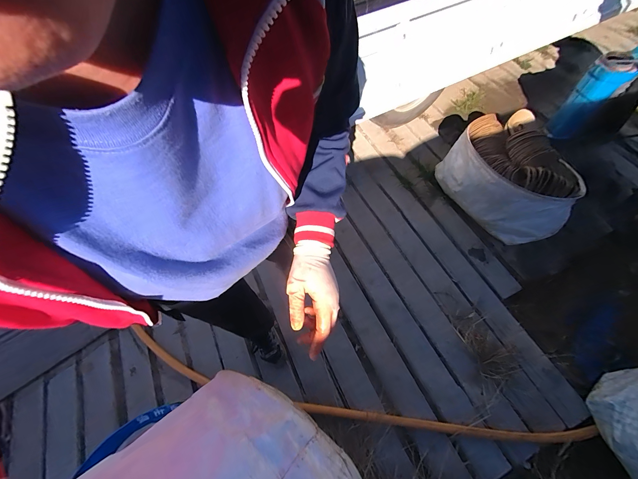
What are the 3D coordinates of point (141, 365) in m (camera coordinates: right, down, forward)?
(-0.764, 0.539, 1.157)

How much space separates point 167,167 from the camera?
168mm

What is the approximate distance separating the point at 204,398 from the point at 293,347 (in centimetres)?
82.1

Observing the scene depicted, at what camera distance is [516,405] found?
1.06 m

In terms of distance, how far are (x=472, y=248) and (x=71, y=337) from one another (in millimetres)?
1905

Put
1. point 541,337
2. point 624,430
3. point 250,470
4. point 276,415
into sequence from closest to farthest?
point 250,470
point 276,415
point 624,430
point 541,337

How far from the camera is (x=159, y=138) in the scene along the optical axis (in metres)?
0.15

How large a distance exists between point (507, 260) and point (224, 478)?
4.949 feet

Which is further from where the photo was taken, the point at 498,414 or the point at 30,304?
the point at 498,414

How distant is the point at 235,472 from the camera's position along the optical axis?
0.31 meters

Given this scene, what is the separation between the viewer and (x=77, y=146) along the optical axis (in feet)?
0.44

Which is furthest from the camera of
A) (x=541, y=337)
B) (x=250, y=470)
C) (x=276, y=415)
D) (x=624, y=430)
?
(x=541, y=337)

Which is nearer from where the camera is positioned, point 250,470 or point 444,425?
point 250,470

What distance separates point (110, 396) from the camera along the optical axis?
1.13 m

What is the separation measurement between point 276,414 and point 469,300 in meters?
1.17

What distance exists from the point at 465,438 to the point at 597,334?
84.0cm

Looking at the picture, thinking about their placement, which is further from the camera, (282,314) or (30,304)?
(282,314)

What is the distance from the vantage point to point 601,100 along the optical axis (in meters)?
1.42

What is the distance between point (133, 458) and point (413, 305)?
116.1 centimetres

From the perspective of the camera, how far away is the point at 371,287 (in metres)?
1.29

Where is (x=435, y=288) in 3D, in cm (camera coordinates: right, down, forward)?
(56.1, 23.8, 129.5)

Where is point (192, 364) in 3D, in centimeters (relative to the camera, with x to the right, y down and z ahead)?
(-54.6, 53.9, 116.0)

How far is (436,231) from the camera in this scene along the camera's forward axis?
56.57 inches
